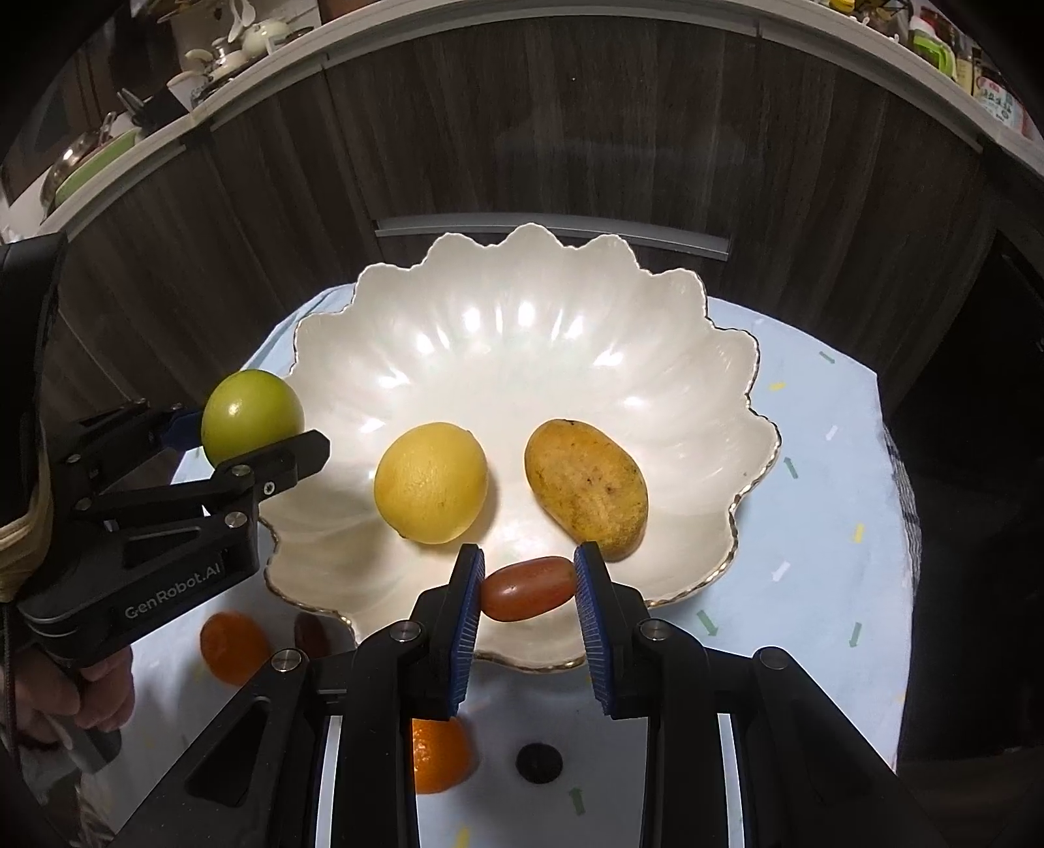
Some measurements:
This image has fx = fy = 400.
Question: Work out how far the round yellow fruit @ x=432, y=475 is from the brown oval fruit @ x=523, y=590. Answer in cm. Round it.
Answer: 8cm

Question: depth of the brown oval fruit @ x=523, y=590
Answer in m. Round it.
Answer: 0.11m

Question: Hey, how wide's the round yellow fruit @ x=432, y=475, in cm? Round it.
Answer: 5cm

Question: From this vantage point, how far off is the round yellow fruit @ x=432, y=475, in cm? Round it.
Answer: 17cm

